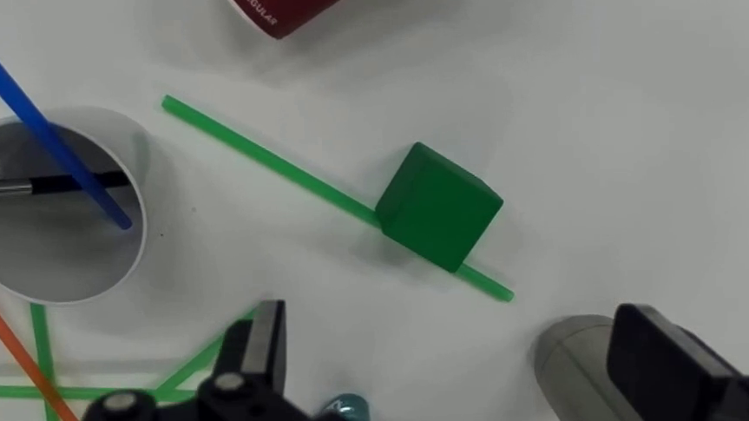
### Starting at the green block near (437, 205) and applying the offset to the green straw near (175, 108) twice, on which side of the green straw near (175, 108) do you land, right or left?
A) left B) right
A)

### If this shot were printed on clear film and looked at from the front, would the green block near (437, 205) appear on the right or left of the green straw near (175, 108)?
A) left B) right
B)

